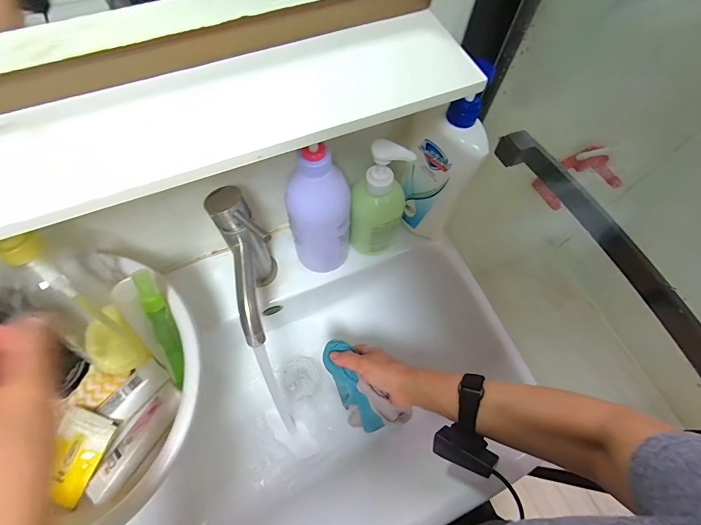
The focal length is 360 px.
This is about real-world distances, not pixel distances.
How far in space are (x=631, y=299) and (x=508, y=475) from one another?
10.97 inches

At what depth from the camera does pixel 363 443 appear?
0.592 meters

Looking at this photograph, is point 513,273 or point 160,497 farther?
point 513,273

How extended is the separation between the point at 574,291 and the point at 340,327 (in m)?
0.381

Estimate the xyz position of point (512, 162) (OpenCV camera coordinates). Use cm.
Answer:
(21.0, -13.0, 46.9)

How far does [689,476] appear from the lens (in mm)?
245

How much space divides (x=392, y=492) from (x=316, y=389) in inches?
7.65

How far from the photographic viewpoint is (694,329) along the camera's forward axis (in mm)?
360

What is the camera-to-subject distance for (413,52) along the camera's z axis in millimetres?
341

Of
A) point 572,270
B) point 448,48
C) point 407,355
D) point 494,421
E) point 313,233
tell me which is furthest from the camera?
point 407,355

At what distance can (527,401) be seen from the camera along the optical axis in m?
0.379

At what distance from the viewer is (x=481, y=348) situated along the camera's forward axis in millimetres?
542

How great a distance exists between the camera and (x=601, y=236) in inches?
16.49

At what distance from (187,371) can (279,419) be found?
0.272 m

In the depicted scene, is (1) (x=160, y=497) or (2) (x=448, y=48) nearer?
(2) (x=448, y=48)

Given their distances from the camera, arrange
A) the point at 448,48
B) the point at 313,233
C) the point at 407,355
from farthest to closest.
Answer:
the point at 407,355 > the point at 313,233 > the point at 448,48

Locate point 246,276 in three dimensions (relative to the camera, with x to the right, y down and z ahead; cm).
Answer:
(-12.3, 1.7, 42.6)

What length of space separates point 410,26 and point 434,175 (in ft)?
0.632

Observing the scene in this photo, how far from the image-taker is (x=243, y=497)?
0.516 metres

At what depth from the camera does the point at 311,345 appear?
652mm

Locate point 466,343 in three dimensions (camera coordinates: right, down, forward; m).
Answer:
(0.177, 0.123, 0.553)

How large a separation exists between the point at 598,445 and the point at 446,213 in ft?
1.069

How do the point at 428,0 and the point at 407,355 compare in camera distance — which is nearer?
the point at 428,0
